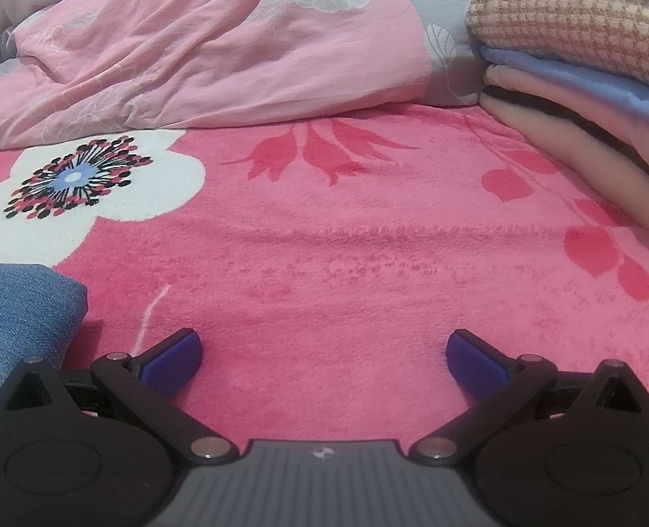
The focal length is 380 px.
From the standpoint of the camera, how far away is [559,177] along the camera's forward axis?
0.265 metres

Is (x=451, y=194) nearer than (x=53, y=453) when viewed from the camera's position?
No

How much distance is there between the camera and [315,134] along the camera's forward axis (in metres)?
0.307

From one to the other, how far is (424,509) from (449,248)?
0.530 ft

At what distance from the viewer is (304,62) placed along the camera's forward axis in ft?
1.058

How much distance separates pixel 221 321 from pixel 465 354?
0.094 meters

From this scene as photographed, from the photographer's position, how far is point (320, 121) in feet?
1.065

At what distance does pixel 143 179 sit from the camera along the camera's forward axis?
252mm

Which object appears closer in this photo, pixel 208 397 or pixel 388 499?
pixel 388 499

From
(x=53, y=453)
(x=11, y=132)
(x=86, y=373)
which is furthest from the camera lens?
(x=11, y=132)

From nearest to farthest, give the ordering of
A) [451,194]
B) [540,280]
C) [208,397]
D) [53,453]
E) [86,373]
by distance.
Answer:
[53,453] < [86,373] < [208,397] < [540,280] < [451,194]

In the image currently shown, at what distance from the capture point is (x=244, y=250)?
7.48 inches

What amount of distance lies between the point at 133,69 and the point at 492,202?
0.347 meters

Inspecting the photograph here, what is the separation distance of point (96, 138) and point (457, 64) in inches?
14.61

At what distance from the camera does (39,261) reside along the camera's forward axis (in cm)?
18.1

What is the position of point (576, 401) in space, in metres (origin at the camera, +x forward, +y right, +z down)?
(0.066, 0.054, 0.030)

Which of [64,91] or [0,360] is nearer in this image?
[0,360]

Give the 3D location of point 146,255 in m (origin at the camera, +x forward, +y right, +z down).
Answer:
(0.187, -0.093, -0.004)

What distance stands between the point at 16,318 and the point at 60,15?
509 millimetres

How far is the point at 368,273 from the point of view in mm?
177

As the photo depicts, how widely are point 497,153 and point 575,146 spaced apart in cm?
7.1

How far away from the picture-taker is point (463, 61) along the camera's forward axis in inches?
13.54

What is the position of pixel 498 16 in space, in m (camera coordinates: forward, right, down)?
(0.279, 0.164, -0.229)
